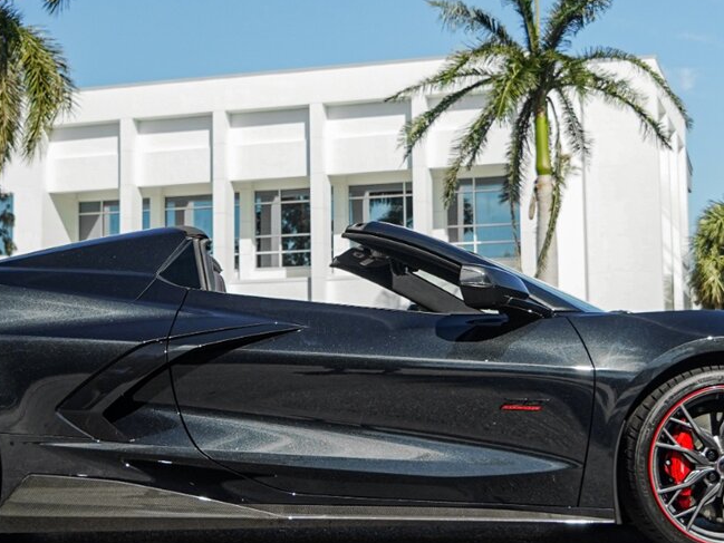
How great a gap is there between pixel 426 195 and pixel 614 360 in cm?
3646

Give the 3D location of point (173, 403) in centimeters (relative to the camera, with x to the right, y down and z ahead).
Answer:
(-67, 47, 457)

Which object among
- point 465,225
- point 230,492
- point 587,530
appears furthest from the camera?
point 465,225

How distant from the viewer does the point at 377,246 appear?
5133 millimetres

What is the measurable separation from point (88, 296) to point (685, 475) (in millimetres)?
2276

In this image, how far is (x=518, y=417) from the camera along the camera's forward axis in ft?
15.2

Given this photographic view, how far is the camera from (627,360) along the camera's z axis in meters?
4.75

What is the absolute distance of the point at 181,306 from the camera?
15.4 ft

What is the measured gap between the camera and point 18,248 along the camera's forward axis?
44966mm

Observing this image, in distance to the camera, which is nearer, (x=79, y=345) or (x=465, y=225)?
(x=79, y=345)

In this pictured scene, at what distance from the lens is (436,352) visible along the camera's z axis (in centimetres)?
467

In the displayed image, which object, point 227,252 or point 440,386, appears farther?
point 227,252

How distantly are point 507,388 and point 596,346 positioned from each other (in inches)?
15.2

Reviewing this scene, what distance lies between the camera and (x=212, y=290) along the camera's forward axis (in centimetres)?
492

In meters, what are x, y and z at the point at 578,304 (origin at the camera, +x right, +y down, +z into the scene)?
(0.85, 0.13, 5.07)

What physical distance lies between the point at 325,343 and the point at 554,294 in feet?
3.22

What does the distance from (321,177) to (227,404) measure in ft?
123

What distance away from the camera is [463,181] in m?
41.7

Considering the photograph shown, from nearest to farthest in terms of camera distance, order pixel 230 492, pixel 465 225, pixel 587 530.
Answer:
pixel 230 492 < pixel 587 530 < pixel 465 225

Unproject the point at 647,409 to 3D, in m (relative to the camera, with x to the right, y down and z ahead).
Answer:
(1.04, 0.50, 4.72)

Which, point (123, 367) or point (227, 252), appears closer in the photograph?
point (123, 367)

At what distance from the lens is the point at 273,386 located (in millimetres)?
4599

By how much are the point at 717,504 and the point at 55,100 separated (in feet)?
68.8
